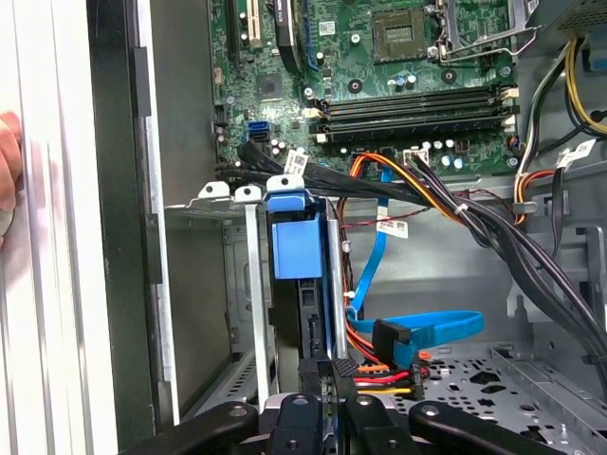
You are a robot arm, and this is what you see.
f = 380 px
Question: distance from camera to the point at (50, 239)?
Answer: About 36.2 centimetres

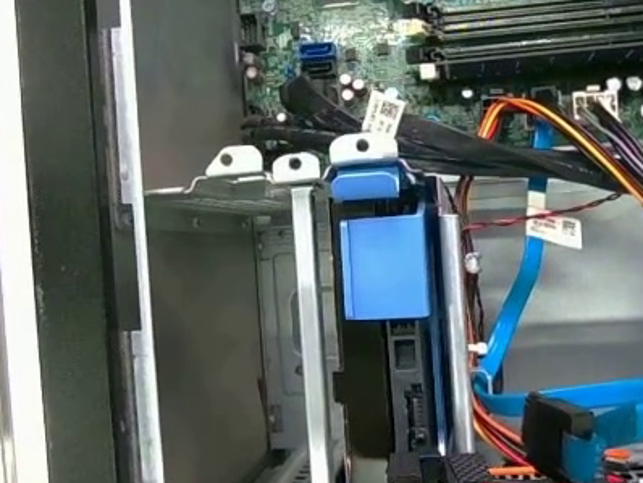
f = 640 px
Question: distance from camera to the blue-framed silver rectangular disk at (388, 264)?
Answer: About 16.2 centimetres

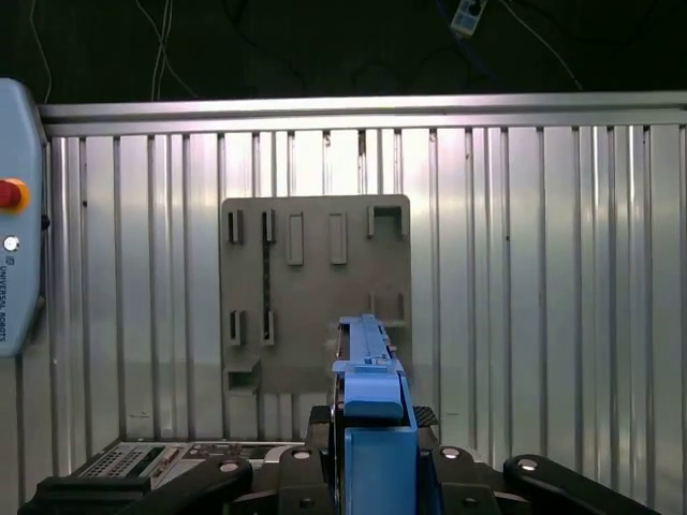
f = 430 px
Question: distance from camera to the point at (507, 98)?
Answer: About 47.4 centimetres

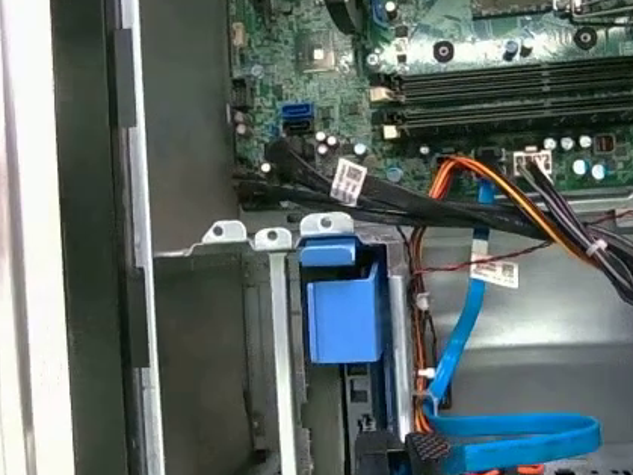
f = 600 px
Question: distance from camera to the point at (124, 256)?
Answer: About 19.3 centimetres

